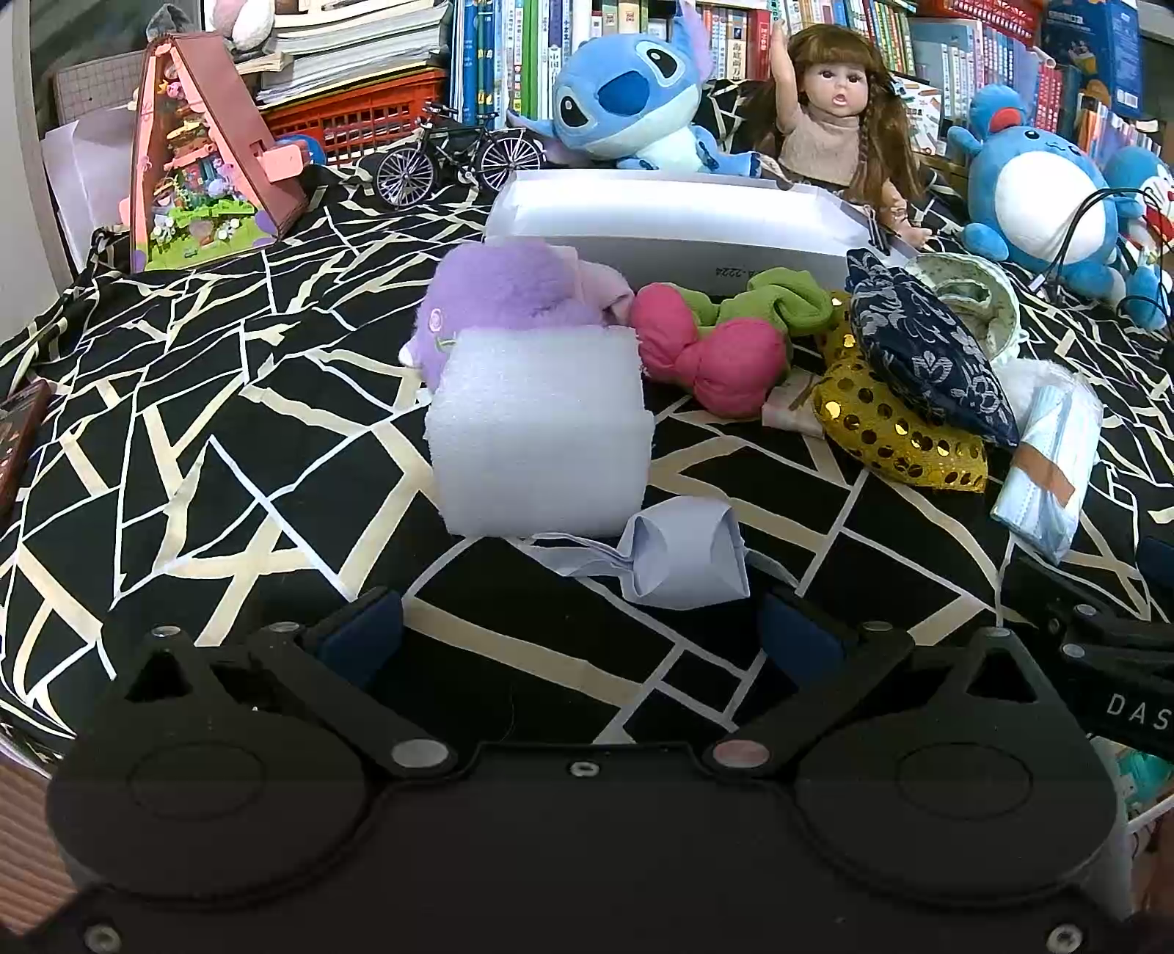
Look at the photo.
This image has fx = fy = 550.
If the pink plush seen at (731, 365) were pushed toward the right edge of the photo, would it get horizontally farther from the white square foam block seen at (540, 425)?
yes
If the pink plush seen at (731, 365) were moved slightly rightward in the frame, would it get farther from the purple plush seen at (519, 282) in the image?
yes
